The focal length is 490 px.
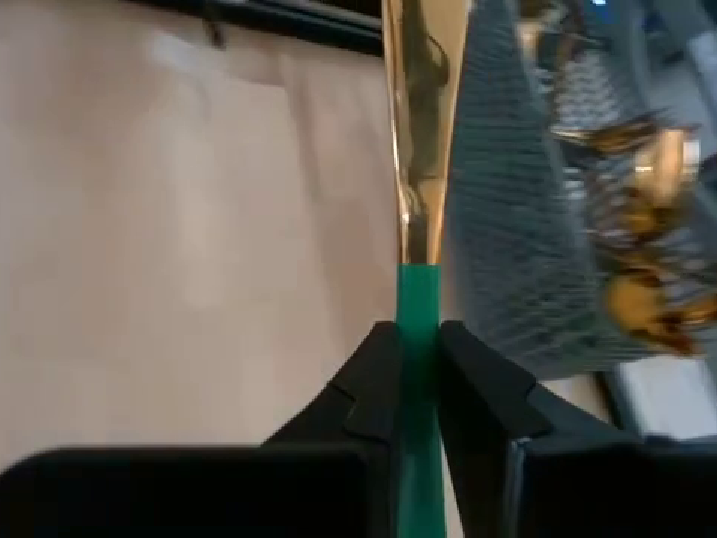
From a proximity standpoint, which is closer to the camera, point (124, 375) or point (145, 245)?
point (124, 375)

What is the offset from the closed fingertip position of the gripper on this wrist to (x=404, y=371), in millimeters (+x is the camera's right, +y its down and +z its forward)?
(-4, 1, -15)

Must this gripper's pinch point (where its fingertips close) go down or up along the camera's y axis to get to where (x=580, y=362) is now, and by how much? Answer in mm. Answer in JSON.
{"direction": "down", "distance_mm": 45}

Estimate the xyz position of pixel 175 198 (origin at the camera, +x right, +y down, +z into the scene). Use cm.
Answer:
(-12.1, -4.7, 32.4)

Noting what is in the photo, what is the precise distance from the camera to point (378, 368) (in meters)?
0.080

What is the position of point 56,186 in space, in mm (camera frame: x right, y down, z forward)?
(-182, -50, 293)

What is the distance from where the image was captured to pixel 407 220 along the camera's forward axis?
0.325ft

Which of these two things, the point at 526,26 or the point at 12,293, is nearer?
the point at 12,293

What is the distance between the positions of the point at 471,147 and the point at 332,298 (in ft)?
0.610

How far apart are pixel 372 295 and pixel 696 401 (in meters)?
1.444

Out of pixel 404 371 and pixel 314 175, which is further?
pixel 314 175

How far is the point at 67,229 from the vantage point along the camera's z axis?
28.6 centimetres

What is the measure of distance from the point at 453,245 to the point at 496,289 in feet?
0.187

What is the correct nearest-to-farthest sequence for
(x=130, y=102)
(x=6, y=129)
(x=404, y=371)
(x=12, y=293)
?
(x=404, y=371) → (x=12, y=293) → (x=6, y=129) → (x=130, y=102)

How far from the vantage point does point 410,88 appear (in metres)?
0.098

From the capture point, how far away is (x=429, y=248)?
0.324 feet

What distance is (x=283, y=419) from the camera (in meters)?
0.295

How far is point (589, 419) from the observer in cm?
6.4

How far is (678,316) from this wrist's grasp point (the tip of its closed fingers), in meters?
0.224

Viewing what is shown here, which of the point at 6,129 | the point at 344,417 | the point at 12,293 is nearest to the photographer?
the point at 344,417

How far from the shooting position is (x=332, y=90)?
0.431m

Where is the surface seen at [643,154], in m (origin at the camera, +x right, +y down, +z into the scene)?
(0.184, -0.074, 0.307)

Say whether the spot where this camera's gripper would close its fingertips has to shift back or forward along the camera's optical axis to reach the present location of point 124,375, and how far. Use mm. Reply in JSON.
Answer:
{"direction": "forward", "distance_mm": 159}

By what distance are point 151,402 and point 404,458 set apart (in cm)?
21.7

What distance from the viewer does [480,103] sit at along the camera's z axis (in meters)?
0.407

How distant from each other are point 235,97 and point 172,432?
250 millimetres

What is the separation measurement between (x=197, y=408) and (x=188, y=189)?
0.479ft
